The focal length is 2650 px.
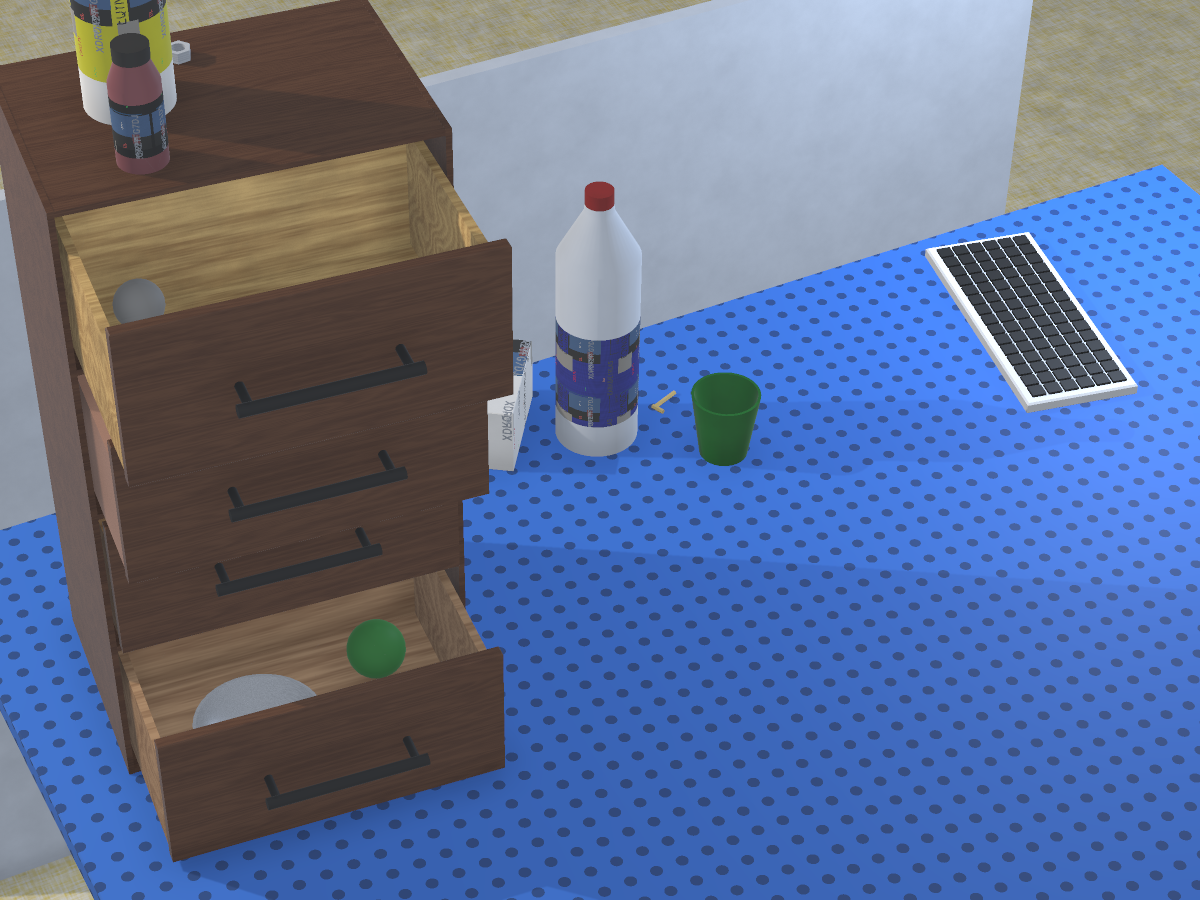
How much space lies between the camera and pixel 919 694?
2550mm

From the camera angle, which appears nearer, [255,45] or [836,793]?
[255,45]

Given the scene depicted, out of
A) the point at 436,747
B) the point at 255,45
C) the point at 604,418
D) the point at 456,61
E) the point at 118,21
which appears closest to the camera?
the point at 118,21

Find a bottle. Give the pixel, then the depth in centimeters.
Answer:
[597, 329], 270.8 centimeters

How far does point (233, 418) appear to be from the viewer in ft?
6.69

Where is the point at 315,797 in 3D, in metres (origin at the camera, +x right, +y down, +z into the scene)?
(-0.256, 0.312, 2.386)

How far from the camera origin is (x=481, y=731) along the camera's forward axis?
241.7cm

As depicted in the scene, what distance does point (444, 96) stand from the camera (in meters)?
3.06

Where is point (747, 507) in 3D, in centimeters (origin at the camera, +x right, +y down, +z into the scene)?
(15.3, 6.0, 275.7)

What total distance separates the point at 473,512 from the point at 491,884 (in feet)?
1.65

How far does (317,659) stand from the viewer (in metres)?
2.56

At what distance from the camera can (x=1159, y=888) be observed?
236.7 cm

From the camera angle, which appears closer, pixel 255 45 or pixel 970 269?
pixel 255 45

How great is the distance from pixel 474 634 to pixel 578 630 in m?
0.21

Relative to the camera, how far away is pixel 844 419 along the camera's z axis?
2.87 meters

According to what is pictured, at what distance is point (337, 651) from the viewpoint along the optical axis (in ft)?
8.44

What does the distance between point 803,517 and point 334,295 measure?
0.87 metres

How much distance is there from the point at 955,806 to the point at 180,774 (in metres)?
0.70
